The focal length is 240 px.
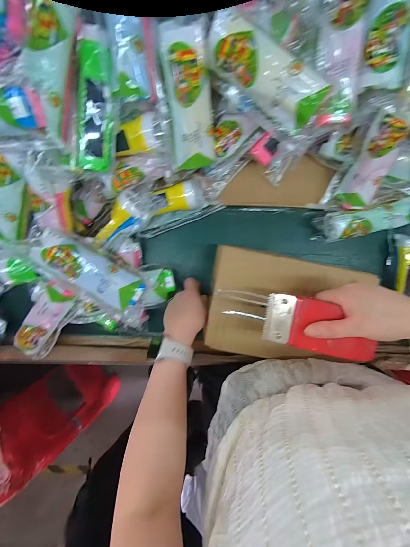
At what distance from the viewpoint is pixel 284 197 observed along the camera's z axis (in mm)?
524

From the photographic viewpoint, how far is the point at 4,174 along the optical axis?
13.38 inches

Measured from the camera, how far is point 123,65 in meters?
0.28

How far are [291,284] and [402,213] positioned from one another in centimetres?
26.5

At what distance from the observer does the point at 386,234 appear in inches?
19.17

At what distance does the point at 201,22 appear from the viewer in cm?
27.2

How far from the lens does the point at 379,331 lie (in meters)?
0.27

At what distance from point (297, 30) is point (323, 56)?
0.148 feet

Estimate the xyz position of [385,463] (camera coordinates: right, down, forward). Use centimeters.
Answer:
(11.4, 12.0, 15.0)

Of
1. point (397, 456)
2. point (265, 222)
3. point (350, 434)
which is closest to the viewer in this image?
point (397, 456)

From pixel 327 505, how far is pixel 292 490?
20mm

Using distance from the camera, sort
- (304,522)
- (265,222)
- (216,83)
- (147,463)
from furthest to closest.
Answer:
(265,222)
(216,83)
(147,463)
(304,522)

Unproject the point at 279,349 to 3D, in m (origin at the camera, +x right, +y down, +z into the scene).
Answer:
(0.127, 0.130, 0.404)

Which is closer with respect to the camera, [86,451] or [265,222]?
[265,222]

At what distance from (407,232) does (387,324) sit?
0.34m

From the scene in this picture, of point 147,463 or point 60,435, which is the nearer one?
point 147,463

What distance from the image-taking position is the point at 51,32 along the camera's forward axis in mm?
250

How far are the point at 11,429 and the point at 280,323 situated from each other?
900 mm

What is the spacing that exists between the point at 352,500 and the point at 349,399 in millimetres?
145

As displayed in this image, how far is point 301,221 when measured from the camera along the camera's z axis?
1.576ft

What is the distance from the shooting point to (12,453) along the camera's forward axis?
0.70 metres

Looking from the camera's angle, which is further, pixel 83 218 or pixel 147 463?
pixel 83 218

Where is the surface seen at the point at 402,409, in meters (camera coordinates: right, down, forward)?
(0.190, 0.131, 0.229)
